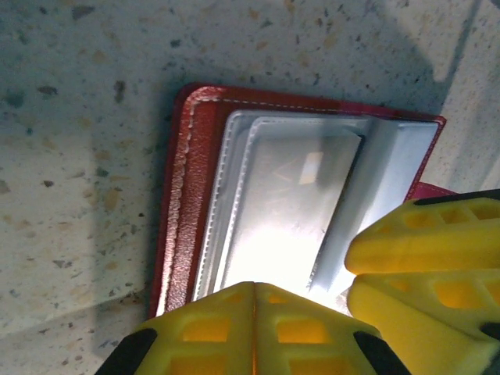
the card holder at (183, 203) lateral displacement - Left: 18mm.
